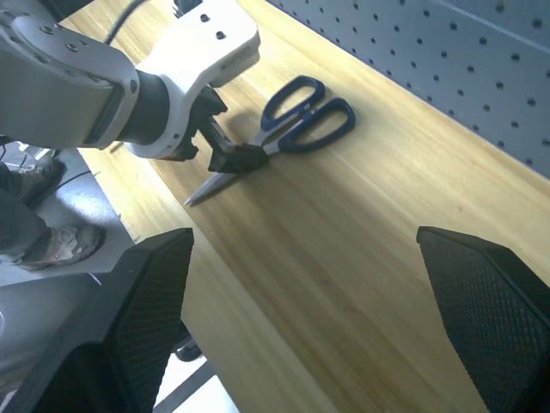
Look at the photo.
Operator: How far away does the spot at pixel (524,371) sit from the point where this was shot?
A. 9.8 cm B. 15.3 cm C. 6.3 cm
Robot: C. 6.3 cm
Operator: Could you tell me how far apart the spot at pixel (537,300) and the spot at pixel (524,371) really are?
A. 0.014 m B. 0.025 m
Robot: A. 0.014 m
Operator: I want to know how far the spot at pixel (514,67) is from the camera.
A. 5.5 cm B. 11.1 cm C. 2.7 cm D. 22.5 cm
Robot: D. 22.5 cm
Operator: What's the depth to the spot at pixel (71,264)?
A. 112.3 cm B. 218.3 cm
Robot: A. 112.3 cm
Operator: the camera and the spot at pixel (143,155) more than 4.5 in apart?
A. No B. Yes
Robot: B. Yes
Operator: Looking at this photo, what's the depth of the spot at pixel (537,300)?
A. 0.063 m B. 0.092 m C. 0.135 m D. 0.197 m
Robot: A. 0.063 m
